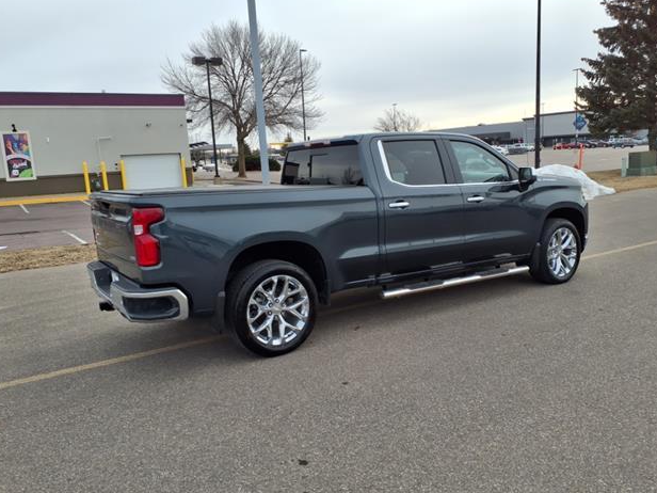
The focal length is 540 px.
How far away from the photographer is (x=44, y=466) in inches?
118

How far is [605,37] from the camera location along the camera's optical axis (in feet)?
84.1

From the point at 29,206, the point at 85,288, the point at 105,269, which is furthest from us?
the point at 29,206

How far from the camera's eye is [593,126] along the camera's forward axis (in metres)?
26.4

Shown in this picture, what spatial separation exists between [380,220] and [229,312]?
5.27ft

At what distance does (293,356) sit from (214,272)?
0.98 meters

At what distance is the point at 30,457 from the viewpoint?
10.2ft

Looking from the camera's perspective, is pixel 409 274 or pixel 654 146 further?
pixel 654 146

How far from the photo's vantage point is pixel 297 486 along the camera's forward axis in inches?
107

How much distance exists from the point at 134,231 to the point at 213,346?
1.42 m

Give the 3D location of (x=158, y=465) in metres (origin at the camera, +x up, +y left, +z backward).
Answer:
(-1.20, 0.93, -2.96)

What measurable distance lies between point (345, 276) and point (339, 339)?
568 mm

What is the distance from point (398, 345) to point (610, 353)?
166cm

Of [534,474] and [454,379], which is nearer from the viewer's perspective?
[534,474]

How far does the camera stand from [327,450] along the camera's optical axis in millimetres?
3022

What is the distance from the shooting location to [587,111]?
27.0 metres

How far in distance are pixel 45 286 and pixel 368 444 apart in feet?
20.8

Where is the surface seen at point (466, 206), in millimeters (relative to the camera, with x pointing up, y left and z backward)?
(409, -1411, -5482)

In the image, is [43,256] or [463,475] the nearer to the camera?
[463,475]

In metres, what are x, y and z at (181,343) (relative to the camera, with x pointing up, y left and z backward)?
(-0.89, 1.35, -4.95)

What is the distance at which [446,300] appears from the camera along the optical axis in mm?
5922

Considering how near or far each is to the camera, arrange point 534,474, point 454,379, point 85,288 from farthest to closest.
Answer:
1. point 85,288
2. point 454,379
3. point 534,474

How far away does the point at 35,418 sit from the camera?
3.58 m
